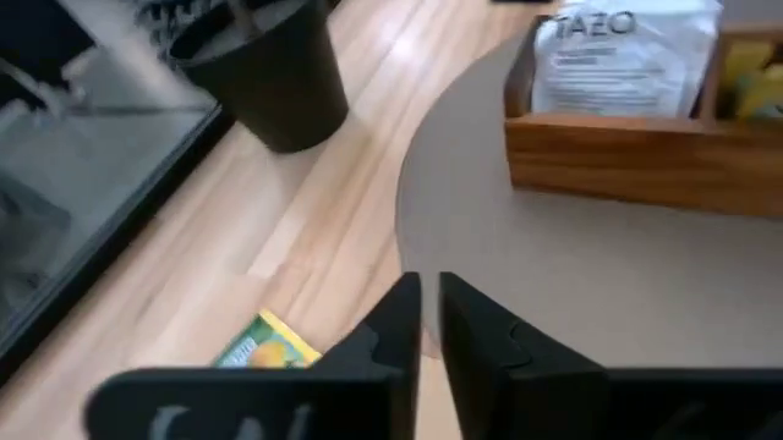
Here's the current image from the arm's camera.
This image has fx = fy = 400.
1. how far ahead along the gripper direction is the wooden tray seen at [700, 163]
7.0 centimeters.
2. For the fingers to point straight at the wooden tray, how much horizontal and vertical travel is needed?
12.0 centimeters right, 2.3 centimeters up.
